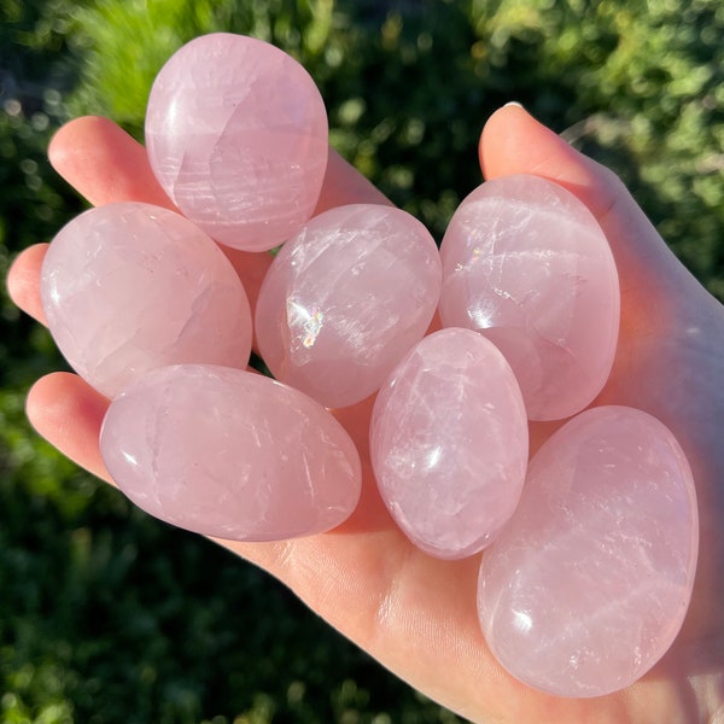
### Relative to the translucent pink gemstone at (594,556), how far back does pixel (642,173) sit? Roughly is fine.
13 cm.

### Say the depth of pixel (313,547). Roughly is fine.
30 cm.

### Is pixel (507,555) nearer the camera than pixel (646,191), or is it the reverse?
Pixel (507,555).

### How far is pixel (507,555) to the translucent pink gemstone at (594,556)? Roughly is fine.
2 cm.

### I'd like to know the distance between pixel (646,191) and pixel (313,547). Roughly is fine.
16 cm.

